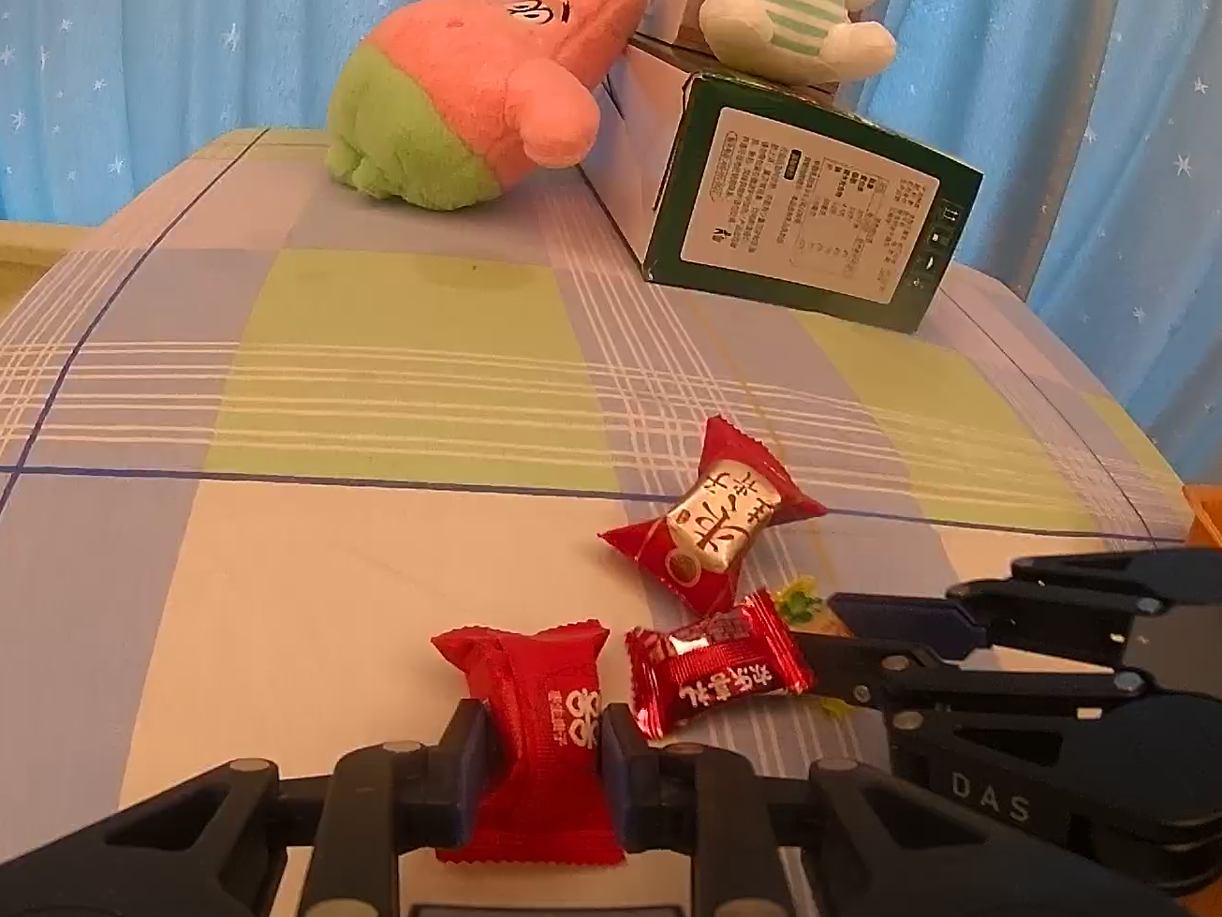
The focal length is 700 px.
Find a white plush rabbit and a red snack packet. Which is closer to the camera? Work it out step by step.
White plush rabbit: pixel (776, 20), depth ≈ 28.1 cm
Red snack packet: pixel (542, 811), depth ≈ 14.5 cm
Compare the depths: 14.5 < 28.1
Closer to the camera: red snack packet
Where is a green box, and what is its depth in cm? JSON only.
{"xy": [740, 185], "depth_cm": 33.3}
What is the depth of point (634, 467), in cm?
25.9
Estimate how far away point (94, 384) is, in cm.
23.7
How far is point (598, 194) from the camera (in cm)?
46.0
